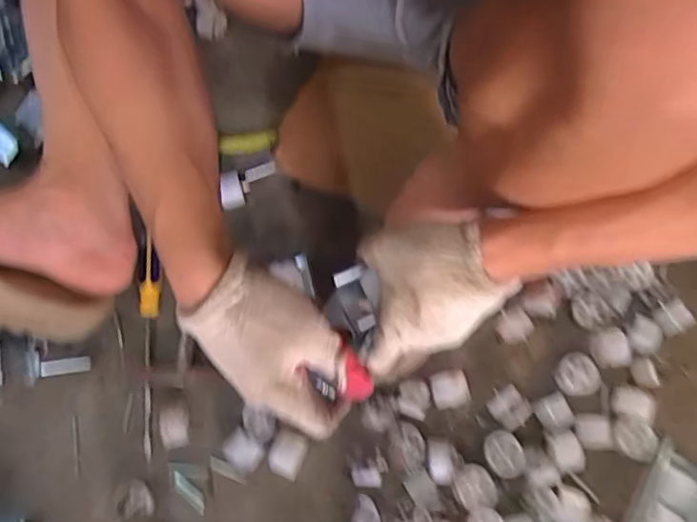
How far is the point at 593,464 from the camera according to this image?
0.545m

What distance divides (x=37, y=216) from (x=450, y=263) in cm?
38.0

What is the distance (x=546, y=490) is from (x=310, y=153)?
0.429 metres

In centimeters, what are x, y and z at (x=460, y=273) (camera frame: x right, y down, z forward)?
(7.3, 0.8, 36.6)

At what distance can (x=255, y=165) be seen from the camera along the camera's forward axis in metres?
0.637

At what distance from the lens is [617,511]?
520 millimetres

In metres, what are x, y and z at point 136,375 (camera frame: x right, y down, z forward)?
(-0.216, 0.117, 0.569)

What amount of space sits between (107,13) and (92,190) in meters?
0.212

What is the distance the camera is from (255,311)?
342 mm

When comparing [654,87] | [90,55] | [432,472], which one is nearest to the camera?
[654,87]

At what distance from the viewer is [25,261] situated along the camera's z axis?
511 mm

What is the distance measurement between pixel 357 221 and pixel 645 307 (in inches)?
12.78

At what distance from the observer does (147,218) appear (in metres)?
0.359

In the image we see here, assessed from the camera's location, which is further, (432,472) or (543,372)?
(543,372)

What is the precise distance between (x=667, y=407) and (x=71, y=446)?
1.971 ft

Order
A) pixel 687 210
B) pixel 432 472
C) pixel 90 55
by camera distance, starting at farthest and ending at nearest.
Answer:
1. pixel 432 472
2. pixel 90 55
3. pixel 687 210

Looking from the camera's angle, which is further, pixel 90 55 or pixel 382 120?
pixel 382 120

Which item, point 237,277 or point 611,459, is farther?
point 611,459

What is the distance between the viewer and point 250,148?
64.1 cm

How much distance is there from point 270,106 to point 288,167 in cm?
9.4

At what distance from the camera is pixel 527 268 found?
35.2 centimetres

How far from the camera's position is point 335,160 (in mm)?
644

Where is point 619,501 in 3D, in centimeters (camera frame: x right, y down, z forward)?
(25.6, 22.7, 52.6)
